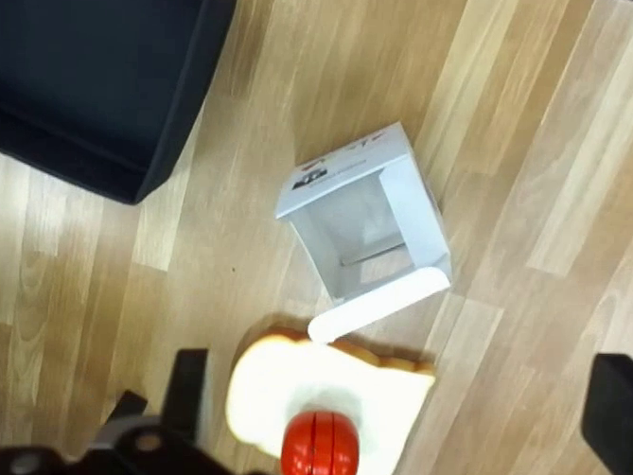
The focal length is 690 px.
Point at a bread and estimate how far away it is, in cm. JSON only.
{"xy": [296, 375], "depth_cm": 48.5}
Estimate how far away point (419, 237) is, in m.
0.358
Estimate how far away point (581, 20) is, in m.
0.393
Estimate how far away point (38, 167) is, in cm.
40.4
